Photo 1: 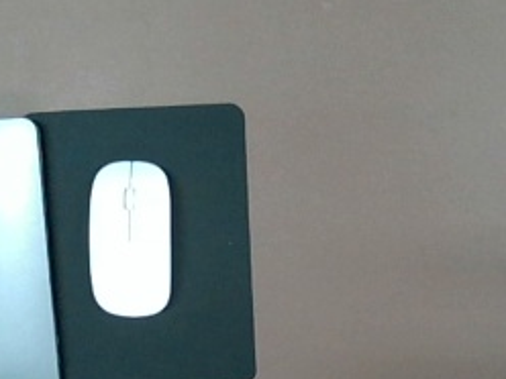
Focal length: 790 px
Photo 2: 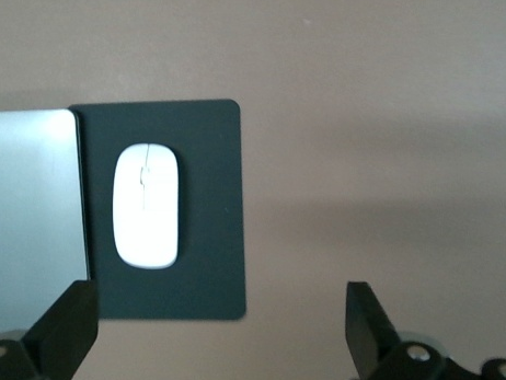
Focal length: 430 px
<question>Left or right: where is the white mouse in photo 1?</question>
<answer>left</answer>
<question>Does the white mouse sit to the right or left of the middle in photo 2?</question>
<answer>left</answer>
